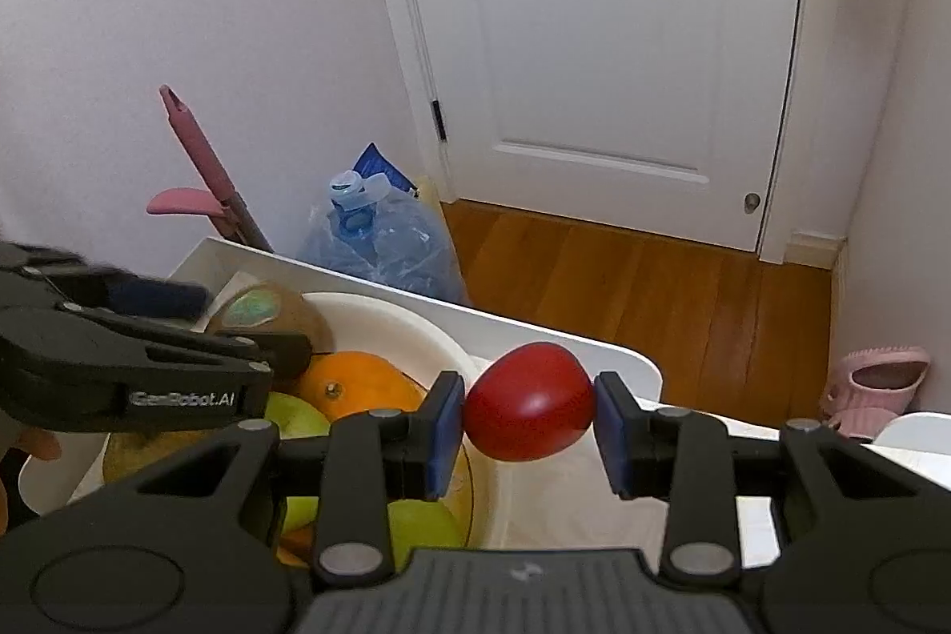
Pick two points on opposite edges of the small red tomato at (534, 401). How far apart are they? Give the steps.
Real size: about 3.0 cm
Opposite edges: (472, 443), (583, 369)
Size in the image = sqrt((583 - 472)^2 + (443 - 369)^2) = 133 px
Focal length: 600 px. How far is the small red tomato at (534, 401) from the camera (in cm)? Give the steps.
Depth = focal length * real size / size in the image = 600 * 3.0 / 133 = 13.5 cm
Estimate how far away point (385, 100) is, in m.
1.263
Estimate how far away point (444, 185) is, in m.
1.513
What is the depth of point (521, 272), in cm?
137.3
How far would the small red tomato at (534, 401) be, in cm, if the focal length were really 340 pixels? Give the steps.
Depth = focal length * real size / size in the image = 340 * 3.0 / 133 = 7.7 cm
